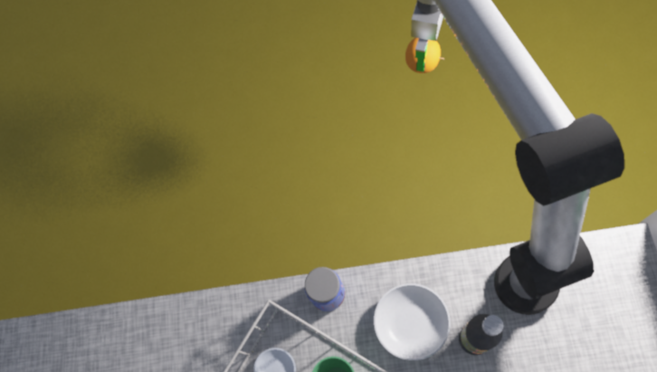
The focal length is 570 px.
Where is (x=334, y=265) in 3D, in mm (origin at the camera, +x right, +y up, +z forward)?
(21, -281, 2020)

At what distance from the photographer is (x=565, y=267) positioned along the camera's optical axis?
0.907 m

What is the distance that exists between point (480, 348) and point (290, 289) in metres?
0.401

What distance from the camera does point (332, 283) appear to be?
3.527 ft

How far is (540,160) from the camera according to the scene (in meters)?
0.712

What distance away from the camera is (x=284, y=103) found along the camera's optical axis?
2269 mm

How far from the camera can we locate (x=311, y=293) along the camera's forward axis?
107.3 cm

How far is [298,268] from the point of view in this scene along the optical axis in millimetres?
2030

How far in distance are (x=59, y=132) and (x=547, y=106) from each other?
2.100m

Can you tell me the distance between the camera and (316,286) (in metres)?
1.077

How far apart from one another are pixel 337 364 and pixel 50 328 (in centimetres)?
62.1

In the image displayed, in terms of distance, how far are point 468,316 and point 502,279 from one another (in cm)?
10.0

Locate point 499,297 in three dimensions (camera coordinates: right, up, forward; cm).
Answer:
(33.6, -21.9, 112.9)

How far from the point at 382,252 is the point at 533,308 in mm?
949

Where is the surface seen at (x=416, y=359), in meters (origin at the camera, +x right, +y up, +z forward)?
(0.167, -0.328, 1.081)

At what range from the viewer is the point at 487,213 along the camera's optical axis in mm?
2027

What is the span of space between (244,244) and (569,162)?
1518 millimetres

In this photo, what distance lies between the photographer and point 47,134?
2337mm
